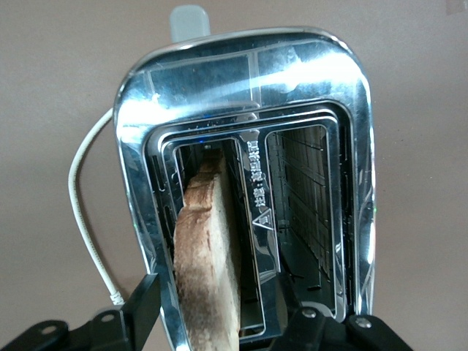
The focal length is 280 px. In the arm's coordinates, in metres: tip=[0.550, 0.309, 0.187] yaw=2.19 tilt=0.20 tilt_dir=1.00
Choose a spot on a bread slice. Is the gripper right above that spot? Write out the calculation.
Bread slice: at (207, 255)
Where the gripper would land: (218, 285)
Gap right in the picture ≈ -0.004 m
Gap up in the picture ≈ 0.035 m
Picture right, in the arm's axes = (cos(yaw), sin(yaw)) = (cos(2.19), sin(2.19)) = (-0.580, 0.814)
Picture up, in the arm's axes = (-sin(yaw), cos(yaw)) = (-0.814, -0.580)
Move = gap right × picture right + gap up × picture up = -0.004 × (-0.580, 0.814) + 0.035 × (-0.814, -0.580) = (-0.026, -0.024) m
Goal = tip + move = (0.550, 0.309) + (-0.026, -0.024) = (0.524, 0.285) m
Distance to move = √((-0.026)² + (-0.024)²) = 0.035 m
Lined up (within 0.02 m)? 0.035 ≥ 0.02, so no
